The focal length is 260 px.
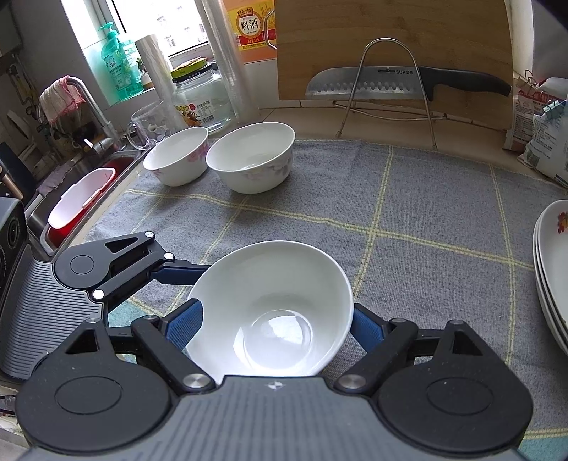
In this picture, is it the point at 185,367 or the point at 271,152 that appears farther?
the point at 271,152

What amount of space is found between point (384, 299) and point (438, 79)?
10.99 inches

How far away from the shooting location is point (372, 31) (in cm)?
25.3

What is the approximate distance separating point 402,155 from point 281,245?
0.24 meters

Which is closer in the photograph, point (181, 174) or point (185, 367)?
point (185, 367)

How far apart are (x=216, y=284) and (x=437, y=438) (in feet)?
0.51

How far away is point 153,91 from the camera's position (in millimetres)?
573

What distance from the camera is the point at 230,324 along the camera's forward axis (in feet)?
0.56

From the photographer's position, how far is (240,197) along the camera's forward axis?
32.3 cm

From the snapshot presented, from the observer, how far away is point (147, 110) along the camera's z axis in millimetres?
477

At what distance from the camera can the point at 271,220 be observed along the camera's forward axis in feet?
0.94

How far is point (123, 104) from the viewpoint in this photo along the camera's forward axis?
2.122ft

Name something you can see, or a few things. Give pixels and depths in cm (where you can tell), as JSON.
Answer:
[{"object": "knife", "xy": [390, 83], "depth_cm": 27.7}, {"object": "grey checked cloth", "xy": [408, 205], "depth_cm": 25.2}, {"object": "glass jar", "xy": [202, 95]}, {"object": "bamboo cutting board", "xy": [390, 42], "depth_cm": 24.7}]

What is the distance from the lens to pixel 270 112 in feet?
1.58

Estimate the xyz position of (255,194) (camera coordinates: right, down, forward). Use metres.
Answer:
(-0.023, -0.059, 0.319)

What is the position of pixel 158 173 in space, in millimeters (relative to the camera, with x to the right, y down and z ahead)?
(-163, -97, 336)

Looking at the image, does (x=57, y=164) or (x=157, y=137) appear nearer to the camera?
(x=157, y=137)

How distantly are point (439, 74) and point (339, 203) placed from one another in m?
0.22
